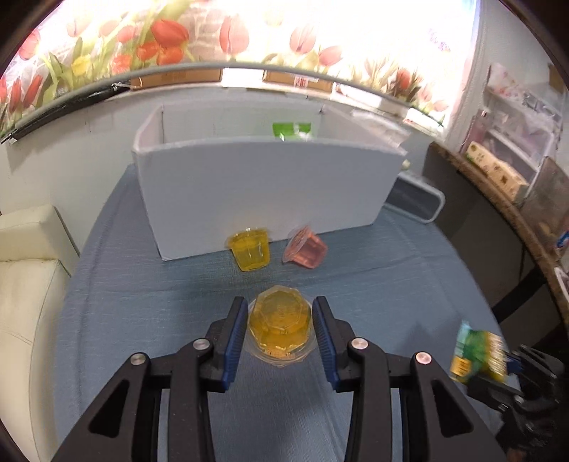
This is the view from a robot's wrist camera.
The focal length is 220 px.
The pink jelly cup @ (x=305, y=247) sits 20.9 cm from the camera.
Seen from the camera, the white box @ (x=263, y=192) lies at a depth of 18.9 cm.
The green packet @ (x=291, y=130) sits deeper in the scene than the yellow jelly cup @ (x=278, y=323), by 16.8 cm.
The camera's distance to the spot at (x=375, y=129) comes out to 32.5 cm.
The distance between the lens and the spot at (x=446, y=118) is 51.3 cm.
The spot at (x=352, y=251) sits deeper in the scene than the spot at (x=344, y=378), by 19.3 cm.
